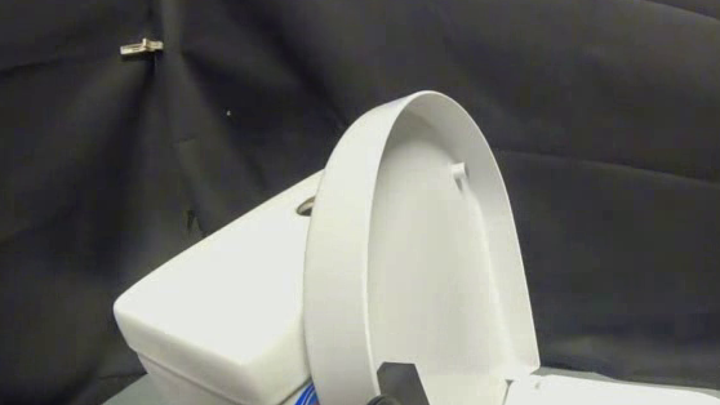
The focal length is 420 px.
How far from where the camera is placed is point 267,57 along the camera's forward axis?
905 mm

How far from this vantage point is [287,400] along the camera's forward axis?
17.5 centimetres

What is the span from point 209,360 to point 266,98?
878 mm

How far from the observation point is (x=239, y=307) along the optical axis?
0.188m

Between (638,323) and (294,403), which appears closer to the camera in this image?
(294,403)

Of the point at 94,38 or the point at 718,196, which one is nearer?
the point at 718,196

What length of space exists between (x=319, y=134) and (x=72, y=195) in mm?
630

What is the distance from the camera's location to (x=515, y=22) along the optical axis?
68.1 cm

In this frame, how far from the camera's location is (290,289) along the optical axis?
20.0 centimetres

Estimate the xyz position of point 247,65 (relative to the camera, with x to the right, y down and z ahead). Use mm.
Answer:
(-264, -377, 930)

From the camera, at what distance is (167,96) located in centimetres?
101.1

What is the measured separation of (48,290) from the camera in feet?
2.743

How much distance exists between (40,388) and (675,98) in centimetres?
167.3

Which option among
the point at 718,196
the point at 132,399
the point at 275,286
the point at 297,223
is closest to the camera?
the point at 275,286

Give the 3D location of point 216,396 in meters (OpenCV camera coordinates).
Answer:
(-0.073, 0.107, 0.180)

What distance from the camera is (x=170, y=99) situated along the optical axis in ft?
3.319

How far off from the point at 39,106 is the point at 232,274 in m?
0.912
